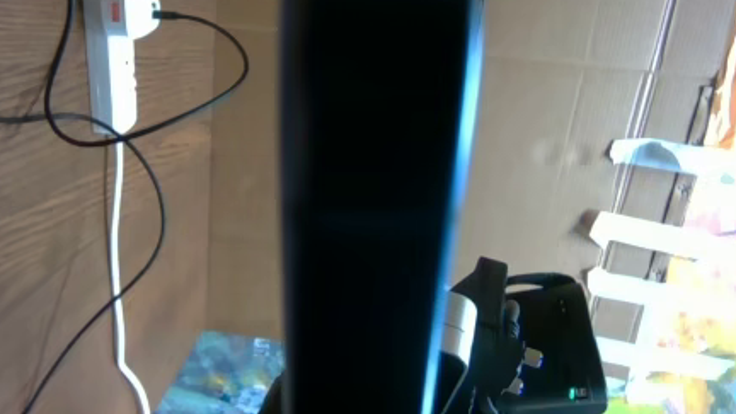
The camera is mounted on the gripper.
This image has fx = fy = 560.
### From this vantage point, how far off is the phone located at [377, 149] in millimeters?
44 millimetres.

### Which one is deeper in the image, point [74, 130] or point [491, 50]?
Point [491, 50].

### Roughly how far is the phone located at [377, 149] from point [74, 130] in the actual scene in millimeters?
548 millimetres.

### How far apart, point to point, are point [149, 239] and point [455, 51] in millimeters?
763 millimetres.

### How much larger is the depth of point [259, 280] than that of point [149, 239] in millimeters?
351 millimetres.

